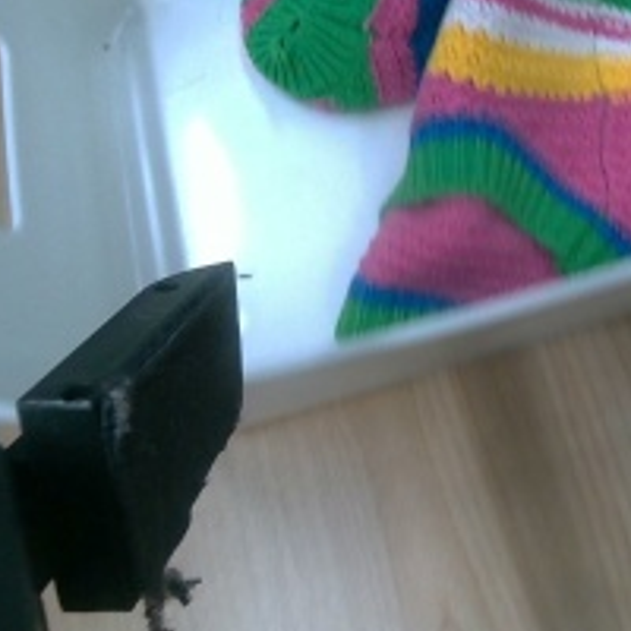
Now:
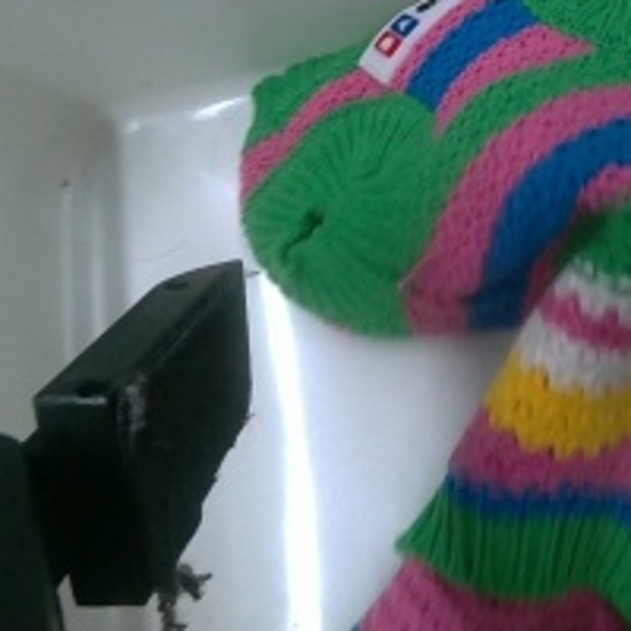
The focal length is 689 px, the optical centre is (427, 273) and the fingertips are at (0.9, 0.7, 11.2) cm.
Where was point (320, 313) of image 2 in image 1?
[308, 91]
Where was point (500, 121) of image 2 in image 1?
out of view
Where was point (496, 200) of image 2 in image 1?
out of view
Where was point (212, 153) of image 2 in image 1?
[217, 15]
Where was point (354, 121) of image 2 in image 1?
out of view
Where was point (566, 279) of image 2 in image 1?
out of view
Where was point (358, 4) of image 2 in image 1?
out of view
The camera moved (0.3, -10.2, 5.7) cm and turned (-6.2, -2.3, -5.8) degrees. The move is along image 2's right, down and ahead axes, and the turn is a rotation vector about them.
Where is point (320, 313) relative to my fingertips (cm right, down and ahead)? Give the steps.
Match in image 1: (308, 91)
Lens distortion: small
Corrected for the turn = (308, 91) rotated by (6.2, 2.3, 5.8) degrees = (356, 0)
Shift in y = 0 - 313 = -313 px
Pixels from centre = 0 - 273 = -273 px
Depth = (focal length * move down - pixels from centre * move ahead) / shift = (689 * (-10.2) - (-273) * 5.7) / (-313) = (-7027.8 - (-1556.1)) / (-313) = -5471.7 / (-313) = 17.5 cm
Right of the camera = (x - centre x) * depth / focal length = (320 - 427) * 17.5 / 689 = -2.7 cm
Down from the camera = (y - centre y) * depth / focal length = (313 - 273) * 17.5 / 689 = 1.0 cm
Offset = (right, down, depth) - fingertips = (-2.7, 1.0, 17.5) - (0.9, 0.7, 11.2) = (-3.6, 0.3, 6.3) cm
Would closing now pinch that exact spot? no
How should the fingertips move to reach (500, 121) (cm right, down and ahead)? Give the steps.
Match in image 1: out of view, so can't triangulate
Depth by eye ≈ 13.4 cm
Right of the camera = (x - centre x) * depth / focal length = (500 - 427) * 13.4 / 689 = 1.4 cm
Down from the camera = (y - centre y) * depth / focal length = (121 - 273) * 13.4 / 689 = -3.0 cm
Offset = (right, down, depth) - fingertips = (1.4, -3.0, 13.4) - (0.9, 0.7, 11.2) = (0.5, -3.7, 2.2) cm
Would closing now pinch that exact spot? no
